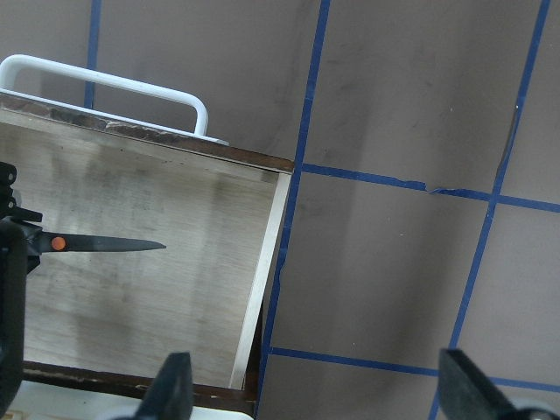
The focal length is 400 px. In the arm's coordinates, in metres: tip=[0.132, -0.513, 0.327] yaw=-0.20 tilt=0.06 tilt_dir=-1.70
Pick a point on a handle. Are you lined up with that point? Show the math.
Handle: at (14, 63)
Going straight down, the gripper lands at: (291, 216)
Offset right in the image ~ -0.216 m
Offset up in the image ~ 0.151 m
Image right, in the arm's axes = (cos(yaw), sin(yaw)) = (cos(-0.20), sin(-0.20)) = (0.980, -0.199)
Image up, in the arm's axes = (-sin(yaw), cos(yaw)) = (0.199, 0.980)
Move = offset right * image right + offset up * image up = -0.216 * (0.980, -0.199) + 0.151 * (0.199, 0.980) = (-0.182, 0.191) m
Target = tip + move = (0.132, -0.513) + (-0.182, 0.191) = (-0.050, -0.322) m
Length of the move = sqrt((-0.182)**2 + 0.191**2) = 0.264 m
Lined up (within 0.02 m)? 0.264 >= 0.02, so no
